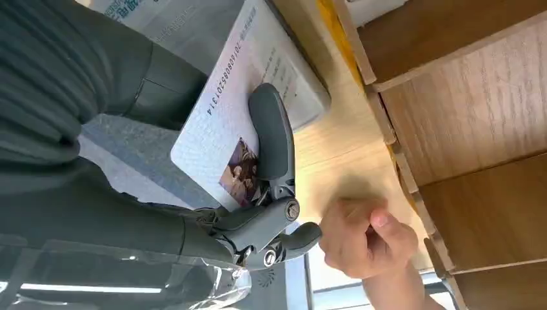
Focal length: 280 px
Prompt: Could you estimate how far the spot at x=449, y=248 is from the camera? [cm] Leave out the unit.
Response: 14.3

Prompt: Could you estimate how far the spot at x=327, y=123 is from the camera? [cm] Leave out the unit.
Response: 23.2

Prompt: Could you estimate how far the spot at x=440, y=241 is from the camera? [cm] Leave out the unit.
Response: 13.3

Prompt: Could you estimate how far the spot at x=344, y=199 is from the camera? [cm] Leave out the unit.
Response: 31.6

